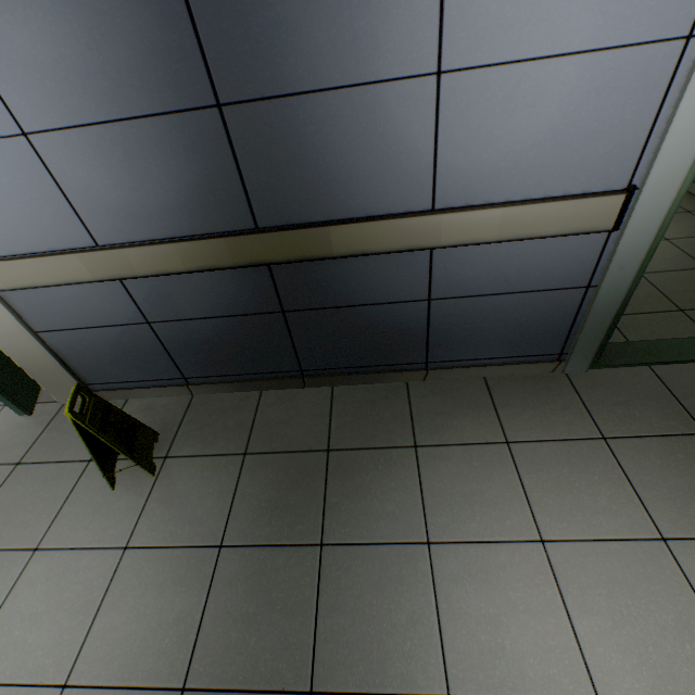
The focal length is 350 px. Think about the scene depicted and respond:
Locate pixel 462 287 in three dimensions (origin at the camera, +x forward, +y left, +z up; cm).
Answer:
(183, -60, 32)

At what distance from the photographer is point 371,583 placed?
1.51 m

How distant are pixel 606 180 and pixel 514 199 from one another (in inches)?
14.5

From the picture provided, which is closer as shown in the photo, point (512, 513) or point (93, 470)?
point (512, 513)

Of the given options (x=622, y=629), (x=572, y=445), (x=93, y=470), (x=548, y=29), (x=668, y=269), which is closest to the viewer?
(x=548, y=29)

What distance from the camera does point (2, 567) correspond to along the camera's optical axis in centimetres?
176

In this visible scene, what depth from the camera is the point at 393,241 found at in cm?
161

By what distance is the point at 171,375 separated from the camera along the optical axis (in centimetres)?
236

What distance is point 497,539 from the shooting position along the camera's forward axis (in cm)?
158

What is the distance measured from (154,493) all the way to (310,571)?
3.30 ft

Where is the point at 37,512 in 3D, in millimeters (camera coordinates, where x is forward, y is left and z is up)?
(1956, 1745, -926)

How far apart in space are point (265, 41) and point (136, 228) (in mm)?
986

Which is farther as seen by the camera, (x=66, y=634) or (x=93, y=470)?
(x=93, y=470)

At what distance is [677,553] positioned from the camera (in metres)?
1.46

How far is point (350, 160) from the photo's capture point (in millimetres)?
1430

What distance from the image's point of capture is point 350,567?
157 cm

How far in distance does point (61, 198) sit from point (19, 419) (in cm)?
186

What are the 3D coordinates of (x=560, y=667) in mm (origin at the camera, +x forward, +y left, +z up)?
(1258, -772, -1158)

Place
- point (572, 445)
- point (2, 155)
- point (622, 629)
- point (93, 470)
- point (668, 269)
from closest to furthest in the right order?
point (622, 629) → point (2, 155) → point (572, 445) → point (93, 470) → point (668, 269)

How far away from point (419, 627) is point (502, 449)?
37.0 inches

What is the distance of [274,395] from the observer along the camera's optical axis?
93.5 inches

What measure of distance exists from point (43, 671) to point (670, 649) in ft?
7.99

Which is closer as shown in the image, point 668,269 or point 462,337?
point 462,337
